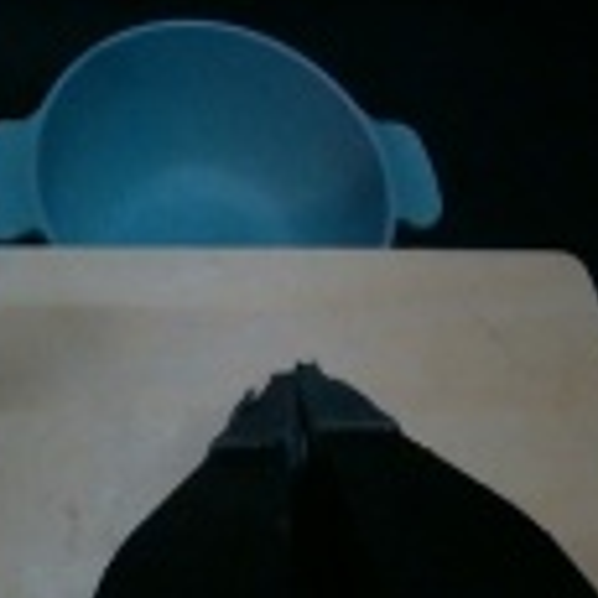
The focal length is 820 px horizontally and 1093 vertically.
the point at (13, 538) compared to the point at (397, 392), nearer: the point at (13, 538)
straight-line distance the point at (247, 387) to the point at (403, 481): 7 cm
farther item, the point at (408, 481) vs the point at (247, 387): the point at (247, 387)
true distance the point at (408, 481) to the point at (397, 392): 8 cm
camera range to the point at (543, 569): 8 cm
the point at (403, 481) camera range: 10 cm
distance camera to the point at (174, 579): 8 cm
